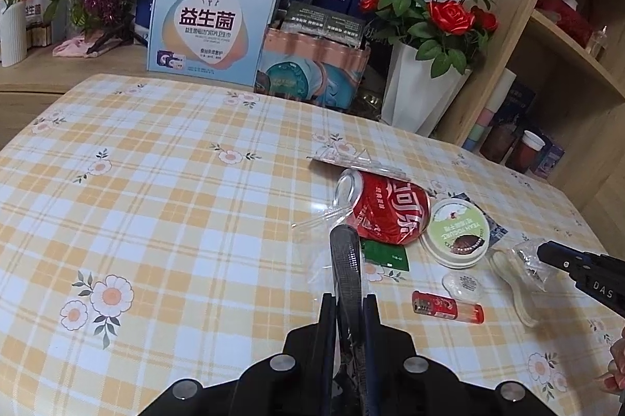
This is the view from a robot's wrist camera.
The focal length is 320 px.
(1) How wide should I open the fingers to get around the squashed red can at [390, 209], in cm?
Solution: 10.5
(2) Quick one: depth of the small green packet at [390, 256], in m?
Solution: 0.327
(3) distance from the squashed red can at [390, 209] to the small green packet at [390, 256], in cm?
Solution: 5.2
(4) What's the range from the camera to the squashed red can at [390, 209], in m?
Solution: 0.345
